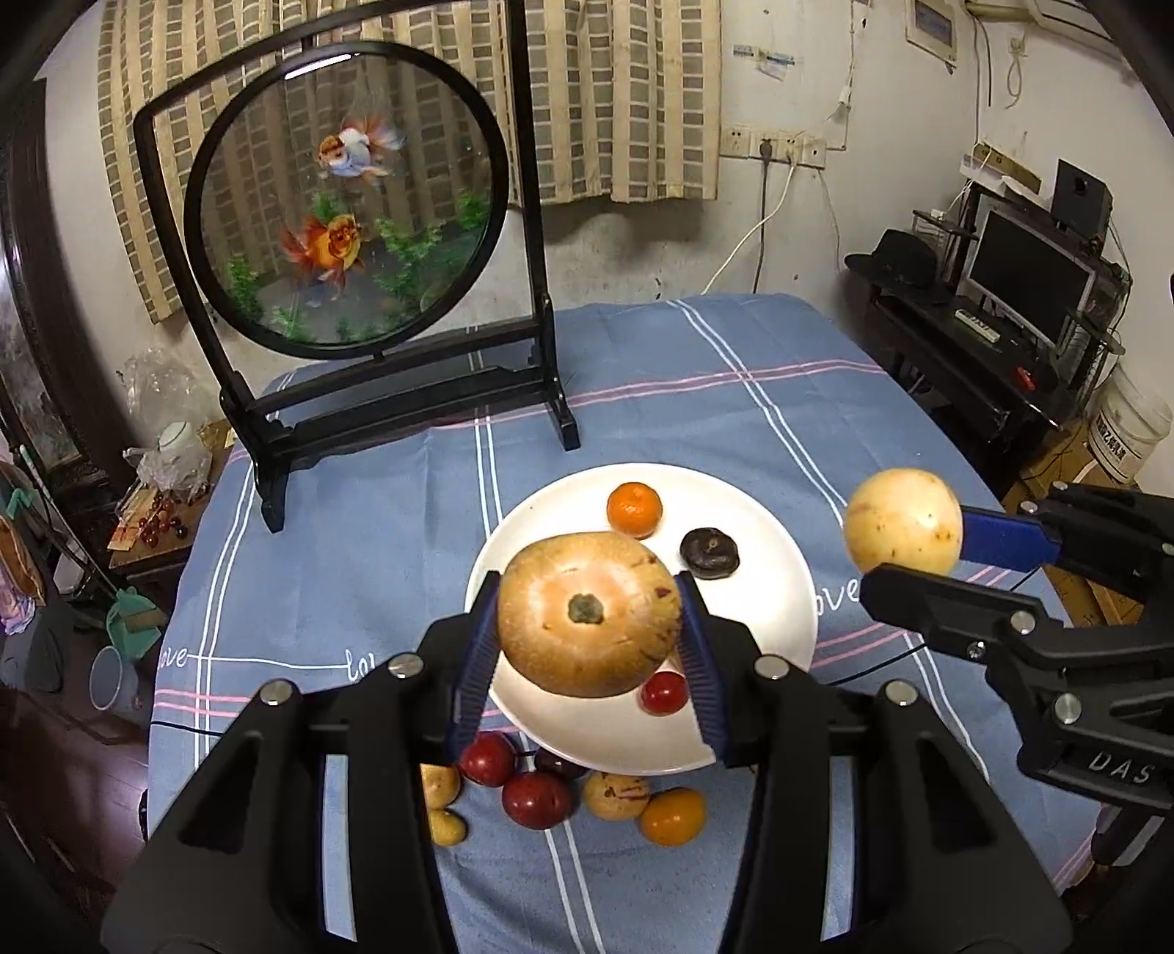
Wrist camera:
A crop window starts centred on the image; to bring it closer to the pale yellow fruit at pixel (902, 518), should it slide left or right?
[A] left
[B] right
B
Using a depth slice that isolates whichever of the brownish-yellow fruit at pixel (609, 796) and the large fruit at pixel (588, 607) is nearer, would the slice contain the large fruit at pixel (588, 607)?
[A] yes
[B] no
A
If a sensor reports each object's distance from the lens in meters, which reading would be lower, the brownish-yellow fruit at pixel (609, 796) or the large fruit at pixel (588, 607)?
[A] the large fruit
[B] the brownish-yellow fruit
A
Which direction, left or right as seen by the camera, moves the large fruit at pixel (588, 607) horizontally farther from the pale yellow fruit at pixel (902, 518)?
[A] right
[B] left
B
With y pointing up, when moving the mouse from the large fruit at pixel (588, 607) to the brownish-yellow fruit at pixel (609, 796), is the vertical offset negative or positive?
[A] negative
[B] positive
A
